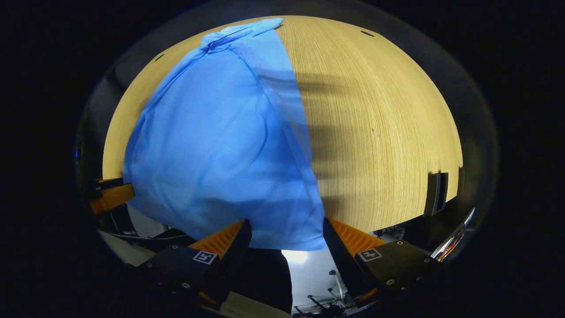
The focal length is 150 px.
(1) Depth comparison between pixel 379,175 and pixel 368,253: which is farther?
Solution: pixel 379,175
(2) Find the table and give the pixel. Answer "skip" if you can't see it.
Solution: 380,132
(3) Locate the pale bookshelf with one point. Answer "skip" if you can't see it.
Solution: skip
(4) Pixel 327,108 is how far from the camera in inches?
Solution: 5.6
